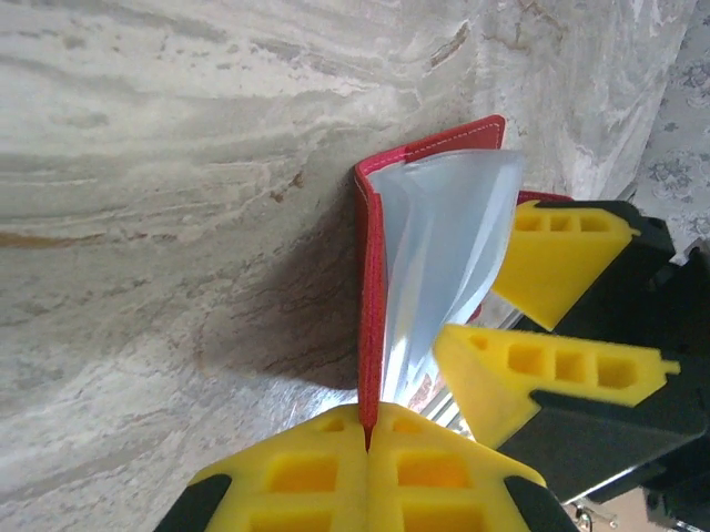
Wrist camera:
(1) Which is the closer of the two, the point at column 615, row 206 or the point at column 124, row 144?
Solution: point at column 124, row 144
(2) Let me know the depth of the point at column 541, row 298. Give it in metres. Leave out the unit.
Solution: 0.184
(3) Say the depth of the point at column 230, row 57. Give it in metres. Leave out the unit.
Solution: 0.091
